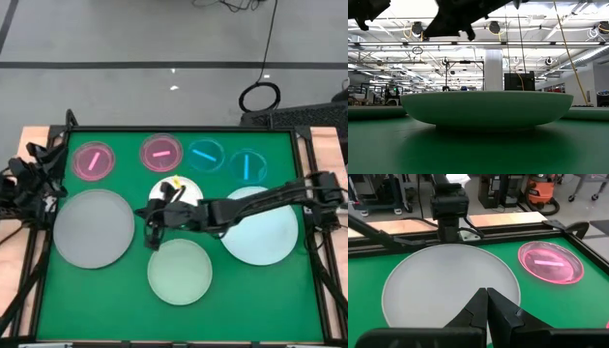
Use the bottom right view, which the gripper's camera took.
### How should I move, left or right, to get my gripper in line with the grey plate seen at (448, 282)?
left

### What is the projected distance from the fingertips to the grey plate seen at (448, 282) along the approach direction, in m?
approx. 0.215 meters

